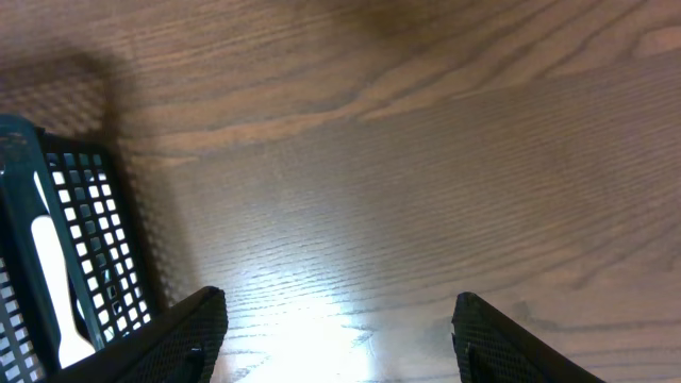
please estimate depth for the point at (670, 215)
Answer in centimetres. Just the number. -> 28.2
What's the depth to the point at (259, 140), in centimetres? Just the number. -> 28.6
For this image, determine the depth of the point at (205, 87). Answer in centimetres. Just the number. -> 28.2
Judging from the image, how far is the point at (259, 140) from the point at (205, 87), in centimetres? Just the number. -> 6.1
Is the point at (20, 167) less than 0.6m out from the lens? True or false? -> True.
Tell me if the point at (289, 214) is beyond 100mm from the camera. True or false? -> True.
